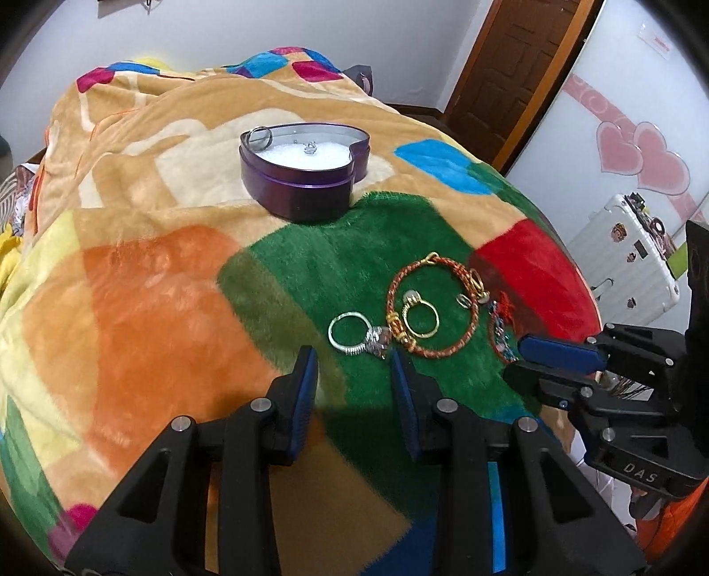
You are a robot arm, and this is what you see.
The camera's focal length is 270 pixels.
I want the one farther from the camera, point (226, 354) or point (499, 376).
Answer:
point (499, 376)
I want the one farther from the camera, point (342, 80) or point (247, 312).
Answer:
point (342, 80)
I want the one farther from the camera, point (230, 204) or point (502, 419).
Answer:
point (230, 204)
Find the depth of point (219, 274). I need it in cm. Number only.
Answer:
12.9
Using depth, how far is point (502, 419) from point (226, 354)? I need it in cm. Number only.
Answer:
13.1
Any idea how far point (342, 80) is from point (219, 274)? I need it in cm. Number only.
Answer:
65.7
